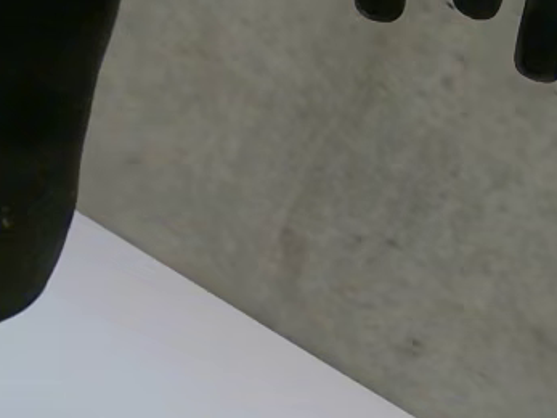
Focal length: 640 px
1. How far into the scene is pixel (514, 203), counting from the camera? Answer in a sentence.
The distance from the camera to pixel (514, 203) comes out to 64.3cm.
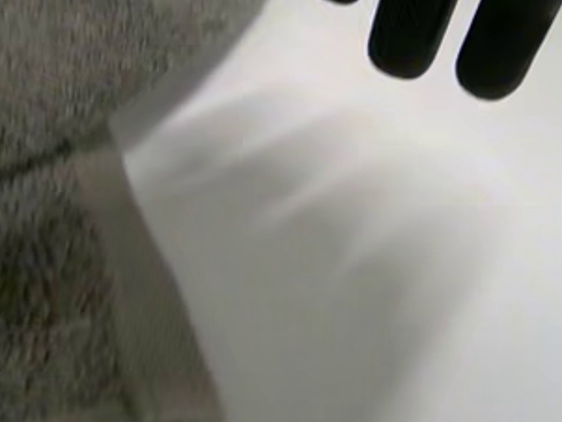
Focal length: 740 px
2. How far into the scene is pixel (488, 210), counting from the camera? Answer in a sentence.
The distance from the camera to pixel (488, 210) comes out to 37.4cm.
